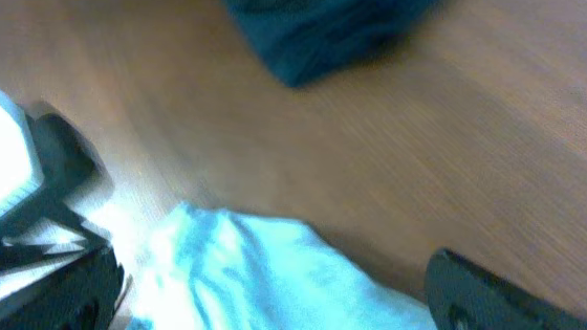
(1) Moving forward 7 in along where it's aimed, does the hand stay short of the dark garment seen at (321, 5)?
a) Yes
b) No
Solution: a
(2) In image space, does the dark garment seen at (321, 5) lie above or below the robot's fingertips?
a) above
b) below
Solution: a
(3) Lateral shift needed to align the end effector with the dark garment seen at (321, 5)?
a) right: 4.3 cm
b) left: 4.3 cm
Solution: a
